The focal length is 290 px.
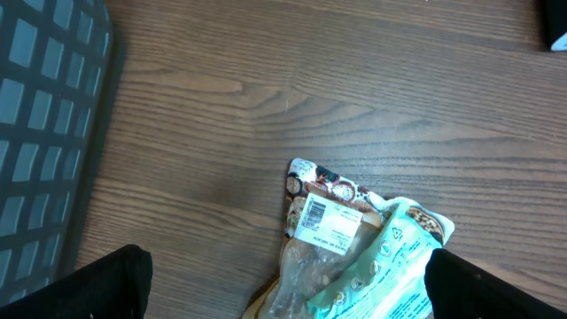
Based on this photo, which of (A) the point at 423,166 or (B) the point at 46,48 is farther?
(A) the point at 423,166

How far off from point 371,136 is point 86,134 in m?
0.26

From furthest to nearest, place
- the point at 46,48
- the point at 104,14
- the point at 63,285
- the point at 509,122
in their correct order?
1. the point at 509,122
2. the point at 104,14
3. the point at 46,48
4. the point at 63,285

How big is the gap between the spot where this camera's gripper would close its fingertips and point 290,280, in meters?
0.15

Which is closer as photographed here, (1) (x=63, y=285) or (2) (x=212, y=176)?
(1) (x=63, y=285)

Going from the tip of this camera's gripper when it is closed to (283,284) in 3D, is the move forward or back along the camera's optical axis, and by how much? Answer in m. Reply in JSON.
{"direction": "forward", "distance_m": 0.140}

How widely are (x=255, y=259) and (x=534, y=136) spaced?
0.29m

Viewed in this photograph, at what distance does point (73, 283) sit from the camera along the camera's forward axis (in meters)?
0.07

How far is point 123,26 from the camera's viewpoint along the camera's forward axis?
0.976 ft

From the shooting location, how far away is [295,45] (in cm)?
28.7

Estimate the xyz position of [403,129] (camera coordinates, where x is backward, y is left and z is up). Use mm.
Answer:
(-276, -114, 29)

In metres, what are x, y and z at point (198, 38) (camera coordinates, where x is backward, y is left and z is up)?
(-0.293, 0.088, 0.125)

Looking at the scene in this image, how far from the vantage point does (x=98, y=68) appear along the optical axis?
0.795 ft

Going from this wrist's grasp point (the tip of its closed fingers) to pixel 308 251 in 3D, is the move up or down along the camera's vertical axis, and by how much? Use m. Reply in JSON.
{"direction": "down", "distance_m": 0.042}

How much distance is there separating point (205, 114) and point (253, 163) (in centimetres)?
6.9

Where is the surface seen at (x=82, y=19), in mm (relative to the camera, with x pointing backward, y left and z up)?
(-212, 151, 104)

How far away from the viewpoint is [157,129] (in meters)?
0.29

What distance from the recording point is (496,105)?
273mm

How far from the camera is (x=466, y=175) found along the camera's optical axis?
270mm

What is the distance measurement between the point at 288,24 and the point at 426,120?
16.7 cm

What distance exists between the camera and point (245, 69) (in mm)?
288

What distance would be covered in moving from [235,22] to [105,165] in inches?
7.69

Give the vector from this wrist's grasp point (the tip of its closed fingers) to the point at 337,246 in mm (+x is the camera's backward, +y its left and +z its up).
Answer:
(-146, -44, -39)

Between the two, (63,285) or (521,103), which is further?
(521,103)

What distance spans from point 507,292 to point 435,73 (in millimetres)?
261

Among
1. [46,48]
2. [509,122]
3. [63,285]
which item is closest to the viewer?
[63,285]

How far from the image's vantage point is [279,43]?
0.946 ft
